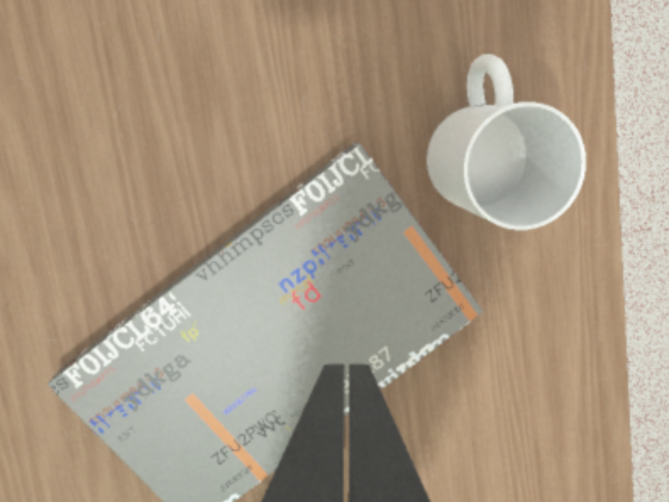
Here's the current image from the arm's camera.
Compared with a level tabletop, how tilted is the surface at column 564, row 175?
90°
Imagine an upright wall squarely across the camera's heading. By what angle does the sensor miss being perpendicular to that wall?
15°
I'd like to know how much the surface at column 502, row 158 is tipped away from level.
0°
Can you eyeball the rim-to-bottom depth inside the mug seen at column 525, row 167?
2.8 inches
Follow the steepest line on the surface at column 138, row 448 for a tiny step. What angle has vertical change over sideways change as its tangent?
0°
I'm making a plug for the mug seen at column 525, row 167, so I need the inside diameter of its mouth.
2.6 inches
